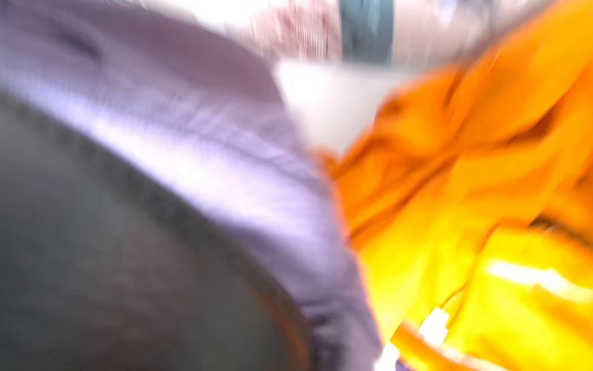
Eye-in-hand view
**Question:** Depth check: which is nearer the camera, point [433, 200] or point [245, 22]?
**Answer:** The closer one is point [433, 200].

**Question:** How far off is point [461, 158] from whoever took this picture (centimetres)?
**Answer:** 28 cm.

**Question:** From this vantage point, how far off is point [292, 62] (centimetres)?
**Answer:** Maybe 55 cm.

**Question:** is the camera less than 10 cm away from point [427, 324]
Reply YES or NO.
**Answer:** NO

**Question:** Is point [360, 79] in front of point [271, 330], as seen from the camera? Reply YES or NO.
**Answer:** NO

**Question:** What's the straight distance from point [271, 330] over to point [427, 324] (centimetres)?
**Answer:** It's about 28 cm.

